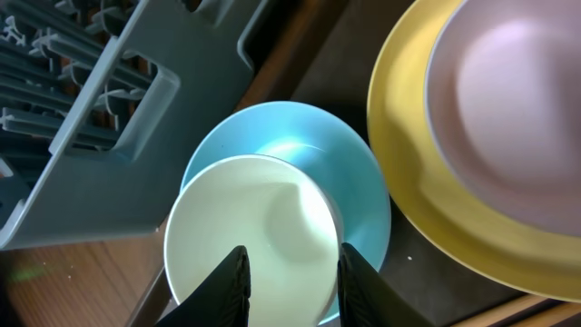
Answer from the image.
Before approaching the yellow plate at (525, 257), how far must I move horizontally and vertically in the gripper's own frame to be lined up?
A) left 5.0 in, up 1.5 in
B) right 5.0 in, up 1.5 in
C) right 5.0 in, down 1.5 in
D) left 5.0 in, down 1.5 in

C

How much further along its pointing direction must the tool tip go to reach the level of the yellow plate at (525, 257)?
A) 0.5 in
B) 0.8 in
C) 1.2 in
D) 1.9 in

D

